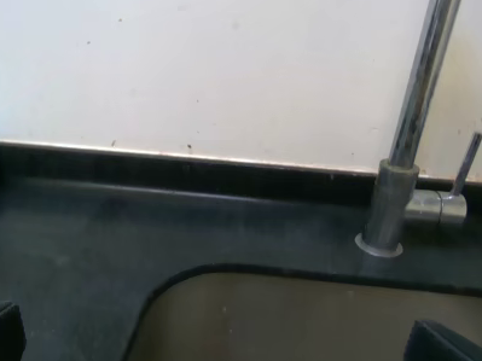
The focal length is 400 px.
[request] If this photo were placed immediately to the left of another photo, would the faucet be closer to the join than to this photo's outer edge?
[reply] yes
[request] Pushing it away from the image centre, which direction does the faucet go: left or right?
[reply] right
